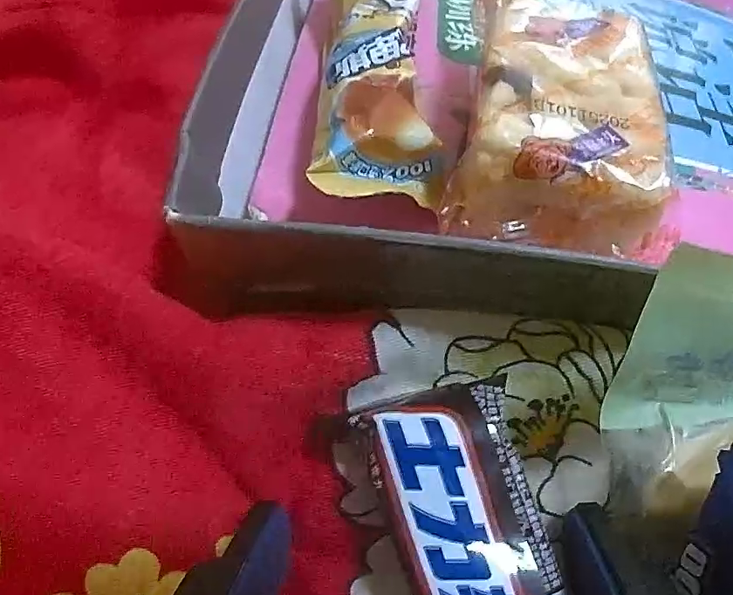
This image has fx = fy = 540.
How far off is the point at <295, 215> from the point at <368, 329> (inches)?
approx. 1.4 inches
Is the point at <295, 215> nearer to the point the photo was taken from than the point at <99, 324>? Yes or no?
no
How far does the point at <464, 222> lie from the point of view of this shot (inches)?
approx. 4.5 inches
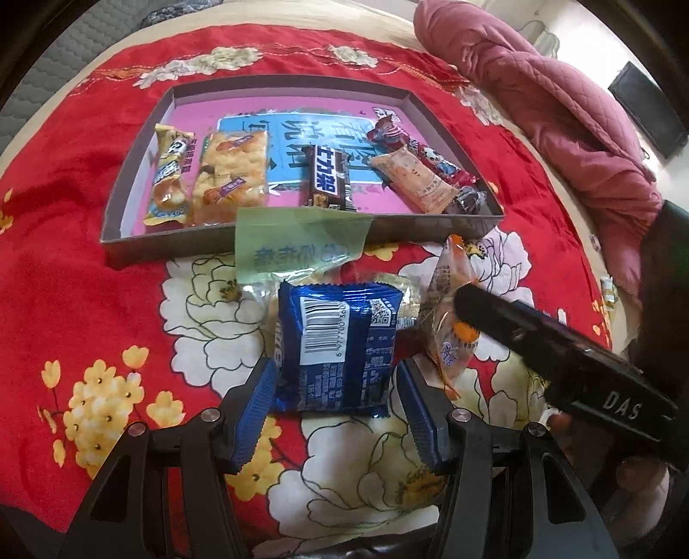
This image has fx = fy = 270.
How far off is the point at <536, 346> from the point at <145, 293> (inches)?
approx. 7.7 inches
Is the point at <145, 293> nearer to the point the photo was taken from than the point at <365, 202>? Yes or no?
yes
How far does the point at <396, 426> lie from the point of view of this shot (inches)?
approx. 5.2 inches
